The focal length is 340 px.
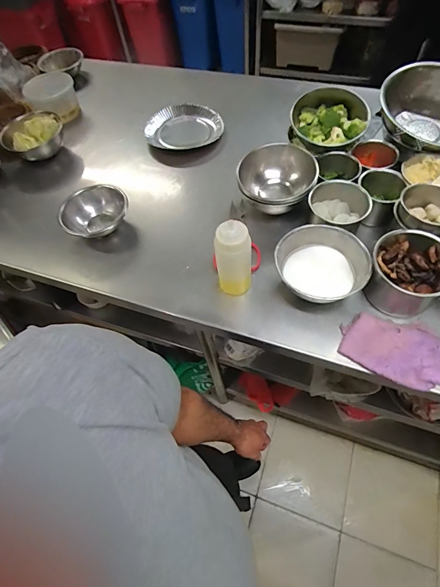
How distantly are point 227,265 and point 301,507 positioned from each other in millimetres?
1043

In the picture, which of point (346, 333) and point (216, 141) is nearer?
point (346, 333)

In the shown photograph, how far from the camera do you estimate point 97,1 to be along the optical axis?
7.083ft

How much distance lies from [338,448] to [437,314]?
32.68 inches

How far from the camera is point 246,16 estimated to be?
85.92 inches

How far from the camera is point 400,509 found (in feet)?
3.943

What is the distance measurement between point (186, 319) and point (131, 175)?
0.497m

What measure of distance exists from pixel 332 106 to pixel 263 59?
1.792m

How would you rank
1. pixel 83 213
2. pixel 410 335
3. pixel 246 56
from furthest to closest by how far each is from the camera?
pixel 246 56 → pixel 83 213 → pixel 410 335

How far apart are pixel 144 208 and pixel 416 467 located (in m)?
1.309

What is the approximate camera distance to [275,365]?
3.058 ft

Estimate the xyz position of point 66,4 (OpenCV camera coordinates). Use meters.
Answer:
(-0.975, -1.828, 2.125)

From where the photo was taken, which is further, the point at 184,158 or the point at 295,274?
the point at 184,158

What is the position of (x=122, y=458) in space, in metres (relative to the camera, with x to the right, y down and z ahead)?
(-0.065, 0.109, 0.222)

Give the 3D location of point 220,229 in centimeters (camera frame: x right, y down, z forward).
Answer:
(0.0, -10.7, 56.2)

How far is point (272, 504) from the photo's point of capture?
1212 millimetres

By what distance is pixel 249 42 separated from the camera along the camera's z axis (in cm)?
226.0

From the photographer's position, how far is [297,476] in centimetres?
124.2

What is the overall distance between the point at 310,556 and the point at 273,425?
1.386 feet

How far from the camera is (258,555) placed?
1.142 meters

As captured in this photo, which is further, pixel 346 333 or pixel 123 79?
pixel 123 79

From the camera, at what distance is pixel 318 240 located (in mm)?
674

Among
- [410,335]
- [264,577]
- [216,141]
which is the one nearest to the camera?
[410,335]
